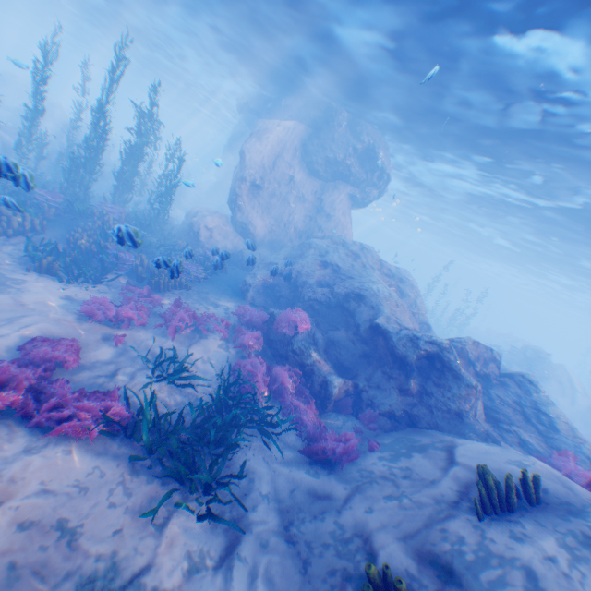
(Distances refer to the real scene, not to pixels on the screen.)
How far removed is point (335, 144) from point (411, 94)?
596cm

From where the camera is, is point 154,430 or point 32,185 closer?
point 154,430

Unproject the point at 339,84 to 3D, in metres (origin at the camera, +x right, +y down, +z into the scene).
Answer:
(2.45, -11.78, 16.50)

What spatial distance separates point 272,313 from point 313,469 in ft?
18.3

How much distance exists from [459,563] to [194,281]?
12.2 metres

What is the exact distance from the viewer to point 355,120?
19.8m

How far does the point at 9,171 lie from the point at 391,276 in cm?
1581

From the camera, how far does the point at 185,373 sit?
7.95m

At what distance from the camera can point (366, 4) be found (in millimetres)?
10305

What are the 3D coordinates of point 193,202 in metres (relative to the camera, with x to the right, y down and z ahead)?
(-11.55, -10.50, 33.44)

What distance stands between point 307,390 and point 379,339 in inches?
117

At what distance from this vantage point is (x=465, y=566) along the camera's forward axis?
427 cm

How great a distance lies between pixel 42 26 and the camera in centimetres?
4062

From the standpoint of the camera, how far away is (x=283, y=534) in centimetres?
549

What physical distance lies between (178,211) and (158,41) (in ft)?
44.5

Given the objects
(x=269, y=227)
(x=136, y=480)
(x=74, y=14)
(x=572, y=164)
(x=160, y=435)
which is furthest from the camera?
(x=74, y=14)

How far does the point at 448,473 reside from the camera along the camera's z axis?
600cm

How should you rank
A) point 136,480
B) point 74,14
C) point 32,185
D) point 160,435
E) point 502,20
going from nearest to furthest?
1. point 136,480
2. point 160,435
3. point 32,185
4. point 502,20
5. point 74,14

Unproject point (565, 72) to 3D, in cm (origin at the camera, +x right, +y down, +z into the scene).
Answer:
(833, -687, 911)

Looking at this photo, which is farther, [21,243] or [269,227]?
[269,227]

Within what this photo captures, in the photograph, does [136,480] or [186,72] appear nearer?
[136,480]

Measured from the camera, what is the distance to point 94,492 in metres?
4.60

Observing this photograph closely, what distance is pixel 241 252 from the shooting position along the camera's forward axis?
17422 mm
